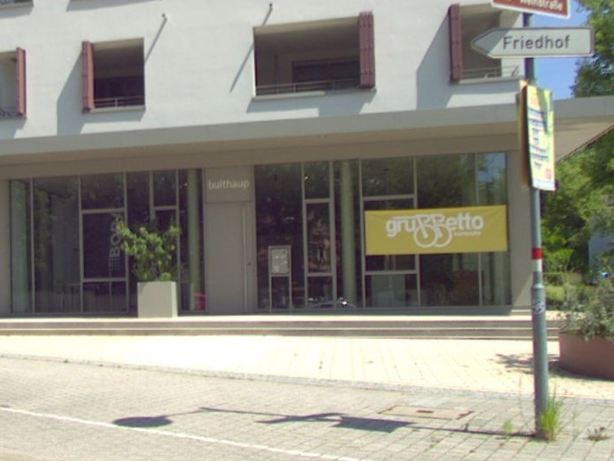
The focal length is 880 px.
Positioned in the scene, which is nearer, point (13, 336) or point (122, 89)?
point (13, 336)

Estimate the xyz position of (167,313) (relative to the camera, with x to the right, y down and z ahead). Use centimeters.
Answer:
(-310, 181, 1952)

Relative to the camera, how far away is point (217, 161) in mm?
21072

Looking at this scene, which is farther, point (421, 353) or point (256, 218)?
point (256, 218)

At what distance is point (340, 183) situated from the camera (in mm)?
21188

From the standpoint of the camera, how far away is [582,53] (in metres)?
8.25

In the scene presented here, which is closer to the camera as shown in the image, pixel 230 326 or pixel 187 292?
pixel 230 326

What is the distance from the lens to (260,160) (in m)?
21.1

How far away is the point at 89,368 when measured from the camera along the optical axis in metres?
13.0

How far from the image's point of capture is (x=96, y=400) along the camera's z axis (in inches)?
381

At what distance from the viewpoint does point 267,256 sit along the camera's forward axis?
2100 centimetres

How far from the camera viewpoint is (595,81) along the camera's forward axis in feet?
123

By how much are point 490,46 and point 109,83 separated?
1820 centimetres

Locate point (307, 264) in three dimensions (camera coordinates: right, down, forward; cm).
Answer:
(-6, 97, 2613)

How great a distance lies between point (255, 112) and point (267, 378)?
1014 centimetres

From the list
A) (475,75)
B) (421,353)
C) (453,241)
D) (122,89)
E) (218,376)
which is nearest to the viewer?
(218,376)

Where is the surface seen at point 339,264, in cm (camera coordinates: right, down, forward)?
(68, 79, 2102)

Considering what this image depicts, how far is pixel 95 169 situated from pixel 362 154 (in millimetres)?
6364

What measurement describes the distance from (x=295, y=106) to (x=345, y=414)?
1294 centimetres

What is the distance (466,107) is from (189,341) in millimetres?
8508

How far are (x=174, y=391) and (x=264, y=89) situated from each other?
14.7 metres

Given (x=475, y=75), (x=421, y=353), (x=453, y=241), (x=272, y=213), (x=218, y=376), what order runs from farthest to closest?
(x=272, y=213) → (x=475, y=75) → (x=453, y=241) → (x=421, y=353) → (x=218, y=376)

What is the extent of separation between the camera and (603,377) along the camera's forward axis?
1225 centimetres
